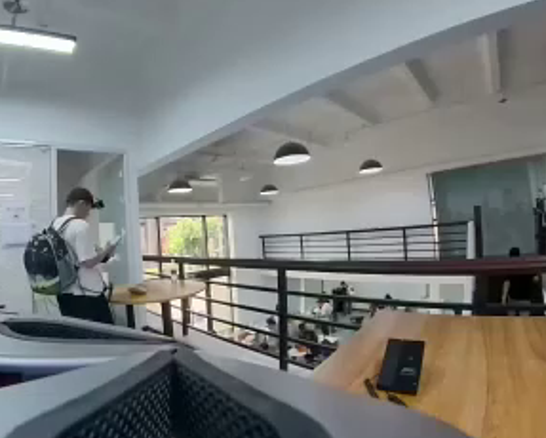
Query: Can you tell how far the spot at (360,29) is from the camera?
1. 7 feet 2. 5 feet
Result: 2
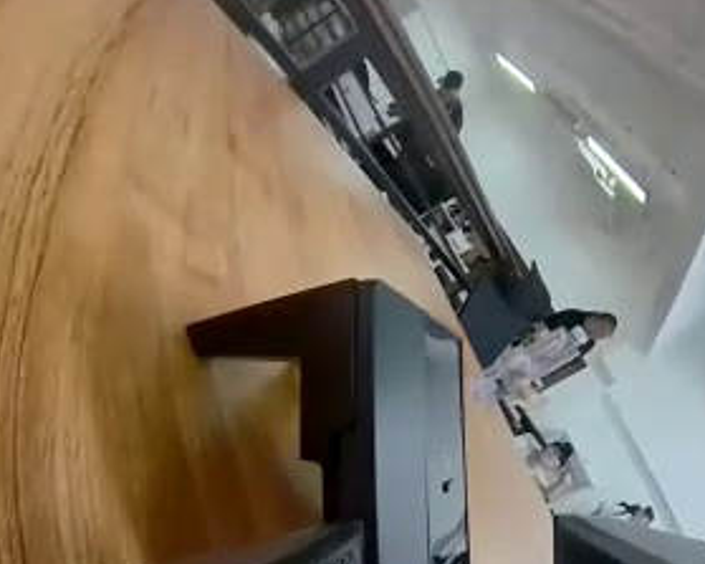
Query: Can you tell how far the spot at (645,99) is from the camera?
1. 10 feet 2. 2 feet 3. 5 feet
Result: 1
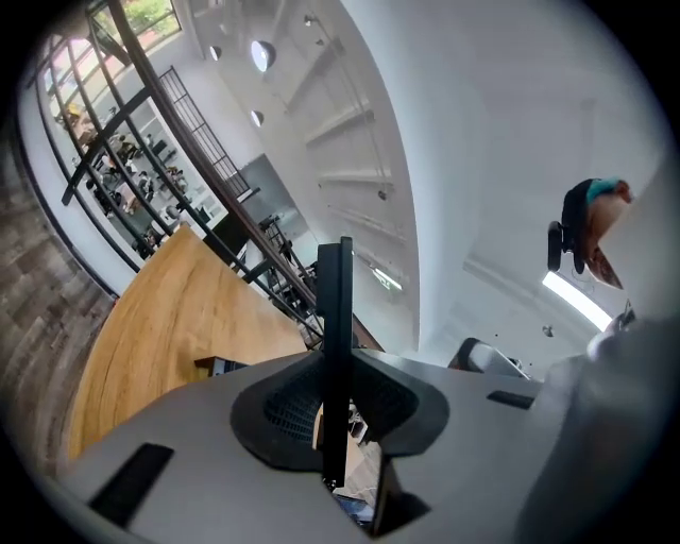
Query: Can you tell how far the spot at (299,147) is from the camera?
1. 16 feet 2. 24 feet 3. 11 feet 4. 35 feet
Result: 1
